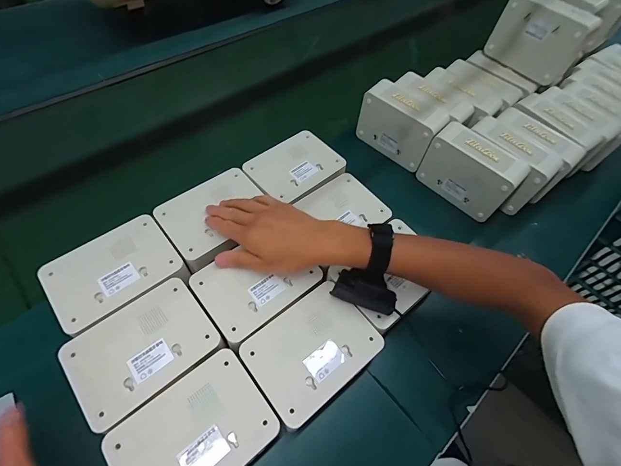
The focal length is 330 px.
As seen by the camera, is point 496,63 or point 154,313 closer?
point 154,313

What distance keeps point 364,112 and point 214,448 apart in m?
0.522

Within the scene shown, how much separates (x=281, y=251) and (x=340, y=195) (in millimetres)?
157

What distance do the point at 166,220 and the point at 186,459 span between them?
0.897 feet

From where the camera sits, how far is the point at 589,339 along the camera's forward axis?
0.922 feet

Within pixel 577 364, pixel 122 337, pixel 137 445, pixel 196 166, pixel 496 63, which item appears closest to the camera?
pixel 577 364

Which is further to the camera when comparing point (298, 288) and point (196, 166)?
point (196, 166)

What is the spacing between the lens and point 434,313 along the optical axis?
45.5 centimetres

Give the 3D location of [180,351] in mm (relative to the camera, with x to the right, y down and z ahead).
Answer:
(-140, 127, 356)

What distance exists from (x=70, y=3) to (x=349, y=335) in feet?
2.844

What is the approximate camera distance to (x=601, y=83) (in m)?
0.609

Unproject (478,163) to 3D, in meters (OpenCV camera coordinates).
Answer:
(0.246, -0.101, 0.477)

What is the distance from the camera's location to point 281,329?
37.9 centimetres

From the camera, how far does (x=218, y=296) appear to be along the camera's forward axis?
0.391m

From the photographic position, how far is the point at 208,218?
1.435 feet

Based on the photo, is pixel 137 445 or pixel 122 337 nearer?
pixel 137 445

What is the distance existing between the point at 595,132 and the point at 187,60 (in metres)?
0.826

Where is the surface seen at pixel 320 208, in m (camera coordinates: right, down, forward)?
(0.014, -0.036, 0.471)

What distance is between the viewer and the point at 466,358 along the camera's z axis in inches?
16.76

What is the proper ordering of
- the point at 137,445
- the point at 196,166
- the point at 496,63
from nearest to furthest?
the point at 137,445, the point at 496,63, the point at 196,166

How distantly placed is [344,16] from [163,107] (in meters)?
0.609

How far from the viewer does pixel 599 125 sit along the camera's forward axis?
0.542 metres

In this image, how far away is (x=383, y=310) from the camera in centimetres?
37.7
